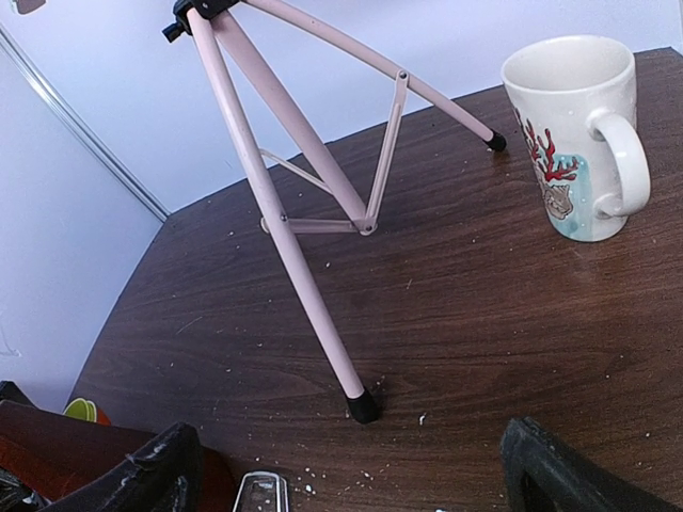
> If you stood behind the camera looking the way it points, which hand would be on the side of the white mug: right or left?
right
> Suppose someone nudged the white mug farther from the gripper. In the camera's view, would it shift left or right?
right
